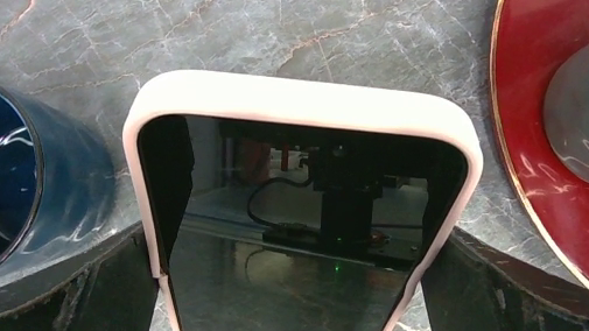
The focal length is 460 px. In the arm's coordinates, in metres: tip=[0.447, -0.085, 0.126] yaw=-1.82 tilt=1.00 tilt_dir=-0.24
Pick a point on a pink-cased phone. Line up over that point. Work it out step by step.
Pink-cased phone: pixel (179, 92)
Where the gripper would land: (290, 224)
Gap right in the picture ≈ -0.019 m
Gap up in the picture ≈ 0.027 m
Picture right, in the arm's axes = (cos(yaw), sin(yaw)) = (cos(-1.82), sin(-1.82)) = (-0.247, -0.969)
Picture up, in the arm's axes = (-sin(yaw), cos(yaw)) = (0.969, -0.247)
Move = gap right * picture right + gap up * picture up = -0.019 * (-0.247, -0.969) + 0.027 * (0.969, -0.247) = (0.031, 0.012) m
New position = tip + move = (0.447, -0.085) + (0.031, 0.012) = (0.478, -0.073) m
Distance to move = sqrt(0.031^2 + 0.012^2) = 0.033 m
Lined up before the move (within 0.02 m)? 0.033 >= 0.02, so no
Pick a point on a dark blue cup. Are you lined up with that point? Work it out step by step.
Dark blue cup: pixel (15, 182)
Where the gripper would land: (290, 224)
Gap right in the picture ≈ -0.158 m
Gap up in the picture ≈ 0.025 m
Picture right, in the arm's axes = (cos(yaw), sin(yaw)) = (cos(-1.82), sin(-1.82)) = (-0.247, -0.969)
Picture up, in the arm's axes = (-sin(yaw), cos(yaw)) = (0.969, -0.247)
Move = gap right * picture right + gap up * picture up = -0.158 * (-0.247, -0.969) + 0.025 * (0.969, -0.247) = (0.063, 0.147) m
New position = tip + move = (0.447, -0.085) + (0.063, 0.147) = (0.510, 0.062) m
Distance to move = sqrt(0.063^2 + 0.147^2) = 0.160 m
Lined up (within 0.02 m)? 0.160 >= 0.02, so no
